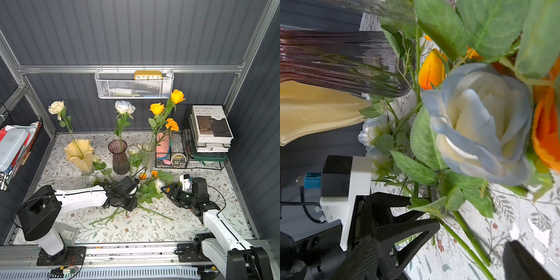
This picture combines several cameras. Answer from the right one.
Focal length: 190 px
Input: Side offset from my fingertips to the orange tulip at <432, 69>, in meters? Format: JSON Count right as positive.
Output: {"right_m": -0.012}
Input: how far do I still have to push forward to be even with the orange tulip at <432, 69>
(in meters) Format: JSON
Output: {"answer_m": 0.167}
Input: As the gripper's camera sees it, which way, up or down, to aim at the orange tulip at <432, 69>? Format: JSON
Output: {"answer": "up"}
